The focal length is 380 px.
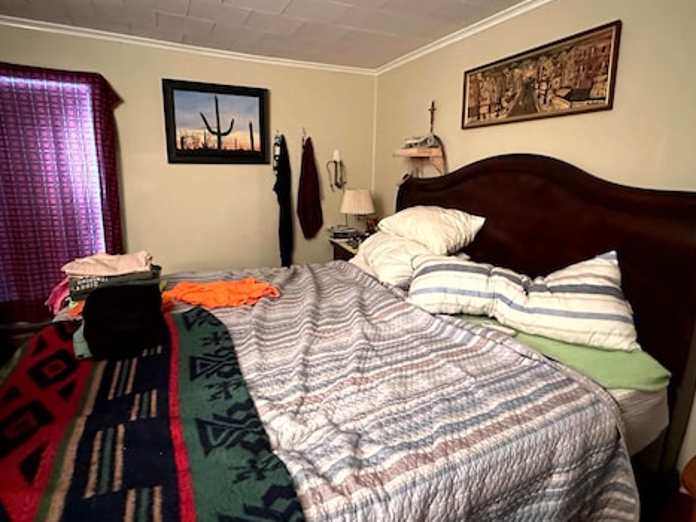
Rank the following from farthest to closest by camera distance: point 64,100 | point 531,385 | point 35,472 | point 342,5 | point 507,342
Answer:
point 64,100 > point 342,5 > point 507,342 > point 531,385 > point 35,472

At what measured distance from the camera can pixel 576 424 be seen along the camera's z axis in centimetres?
106

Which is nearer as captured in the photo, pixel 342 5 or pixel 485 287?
pixel 485 287

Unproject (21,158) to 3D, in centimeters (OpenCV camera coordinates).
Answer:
(-225, -72, 274)

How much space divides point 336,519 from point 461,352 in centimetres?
80

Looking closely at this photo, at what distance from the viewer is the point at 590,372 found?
4.17ft

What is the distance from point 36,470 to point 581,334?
1.65 m

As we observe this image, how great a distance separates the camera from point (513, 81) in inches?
82.0

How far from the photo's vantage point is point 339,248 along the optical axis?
340 cm

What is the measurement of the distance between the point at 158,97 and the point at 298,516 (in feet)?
10.5

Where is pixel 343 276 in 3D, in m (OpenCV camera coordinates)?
(-0.02, 0.09, 2.45)

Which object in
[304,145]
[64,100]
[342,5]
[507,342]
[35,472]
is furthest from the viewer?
[304,145]

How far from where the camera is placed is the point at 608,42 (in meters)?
1.60

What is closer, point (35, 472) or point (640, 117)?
point (35, 472)

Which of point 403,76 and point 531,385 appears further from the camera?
point 403,76

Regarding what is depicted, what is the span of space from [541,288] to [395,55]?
2.42m

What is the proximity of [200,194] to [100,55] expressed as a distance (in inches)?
46.5

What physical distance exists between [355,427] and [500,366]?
588 mm

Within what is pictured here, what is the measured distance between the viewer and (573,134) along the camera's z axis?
1808mm

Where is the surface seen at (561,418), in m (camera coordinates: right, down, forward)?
(0.61, 0.44, 1.05)

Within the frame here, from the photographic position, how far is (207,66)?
3.09 meters

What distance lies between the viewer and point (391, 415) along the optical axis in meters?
1.07

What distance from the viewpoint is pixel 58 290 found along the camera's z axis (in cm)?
217
